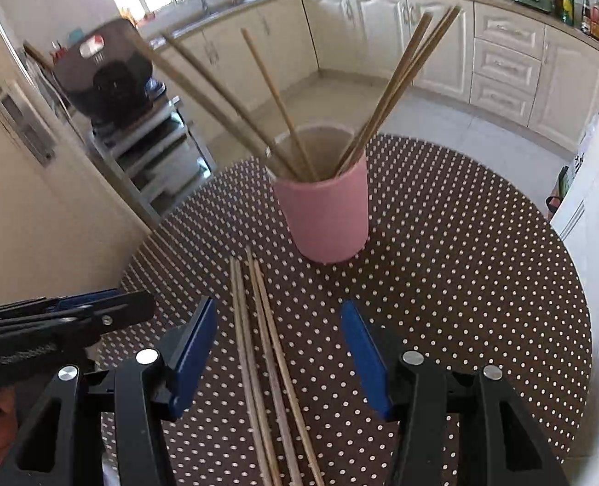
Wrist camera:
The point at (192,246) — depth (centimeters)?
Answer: 32.6 centimeters, roughly.
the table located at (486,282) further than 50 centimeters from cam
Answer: No
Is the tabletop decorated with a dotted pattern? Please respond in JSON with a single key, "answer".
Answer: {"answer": "yes"}
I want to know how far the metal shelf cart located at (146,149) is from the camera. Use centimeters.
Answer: 76.8 centimeters.
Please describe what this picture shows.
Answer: A robotic gripper is positioned over a round table with a dark, white-dotted surface, on which a pink cup holding several sticks stands near a few loose sticks, with kitchen cabinets in the background.
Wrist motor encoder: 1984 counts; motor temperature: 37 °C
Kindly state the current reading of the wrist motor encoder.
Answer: 1984 counts
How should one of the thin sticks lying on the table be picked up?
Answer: Grip a single stick gently near its middle, with the jaws closing across its narrow width.
